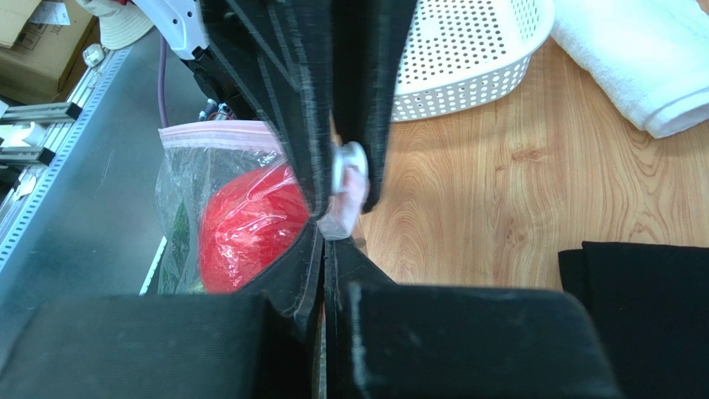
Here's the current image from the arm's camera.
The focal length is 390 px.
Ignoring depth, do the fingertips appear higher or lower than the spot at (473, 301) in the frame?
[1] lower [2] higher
[2]
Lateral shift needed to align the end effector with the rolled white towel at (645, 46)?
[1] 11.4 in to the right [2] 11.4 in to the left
[1]
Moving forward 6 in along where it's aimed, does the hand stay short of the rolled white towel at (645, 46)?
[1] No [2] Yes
[2]
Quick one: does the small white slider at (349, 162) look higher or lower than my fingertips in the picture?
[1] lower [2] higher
[2]
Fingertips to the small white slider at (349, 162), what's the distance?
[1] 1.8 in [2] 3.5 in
[1]
